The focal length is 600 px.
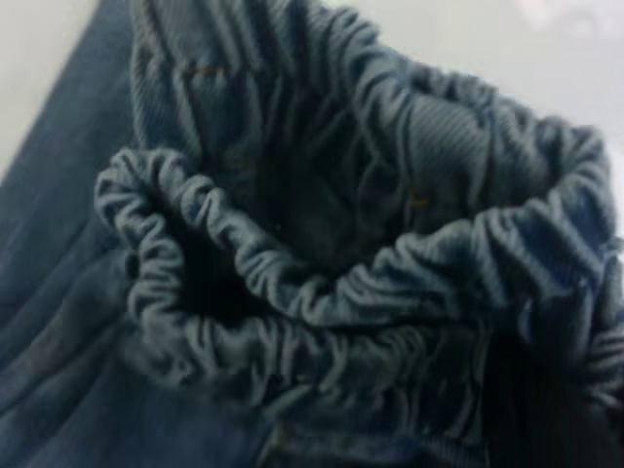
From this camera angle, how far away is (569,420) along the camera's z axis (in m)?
0.094

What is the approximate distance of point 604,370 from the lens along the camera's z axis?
104 millimetres

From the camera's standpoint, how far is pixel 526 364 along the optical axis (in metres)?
0.110

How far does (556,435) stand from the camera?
0.294ft

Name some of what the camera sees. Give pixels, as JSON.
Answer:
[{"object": "waistband", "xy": [322, 292]}]

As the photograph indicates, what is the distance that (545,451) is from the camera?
0.282 ft

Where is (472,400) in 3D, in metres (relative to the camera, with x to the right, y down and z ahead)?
(0.032, 0.033, 0.124)

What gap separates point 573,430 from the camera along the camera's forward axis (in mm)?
91

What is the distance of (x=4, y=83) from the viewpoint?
0.185 meters

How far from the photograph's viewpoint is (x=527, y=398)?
10.0 centimetres
